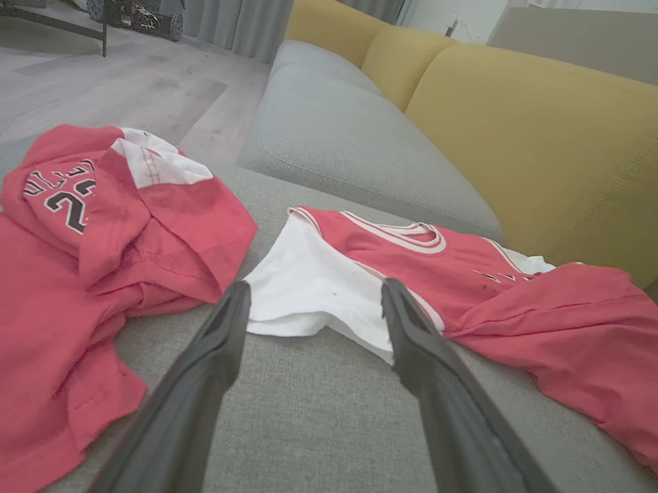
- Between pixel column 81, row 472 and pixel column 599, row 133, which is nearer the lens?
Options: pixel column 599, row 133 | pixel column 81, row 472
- pixel column 81, row 472
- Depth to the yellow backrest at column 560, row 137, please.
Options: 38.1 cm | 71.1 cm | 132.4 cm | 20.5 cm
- 71.1 cm
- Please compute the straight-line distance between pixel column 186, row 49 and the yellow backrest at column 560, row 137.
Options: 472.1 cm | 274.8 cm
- 274.8 cm
